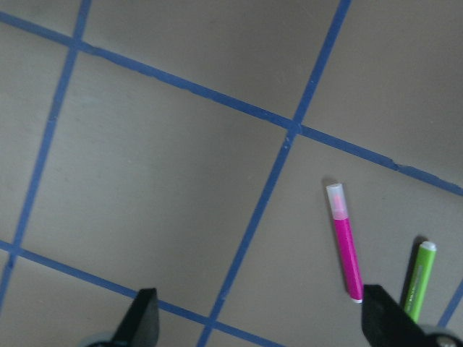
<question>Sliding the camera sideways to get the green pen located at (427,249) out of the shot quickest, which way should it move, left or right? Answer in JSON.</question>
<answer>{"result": "left"}</answer>
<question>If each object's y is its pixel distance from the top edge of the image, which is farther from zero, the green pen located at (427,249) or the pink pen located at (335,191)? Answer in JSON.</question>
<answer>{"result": "the green pen"}</answer>
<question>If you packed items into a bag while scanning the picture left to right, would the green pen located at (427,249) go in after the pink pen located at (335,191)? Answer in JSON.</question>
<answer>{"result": "yes"}</answer>
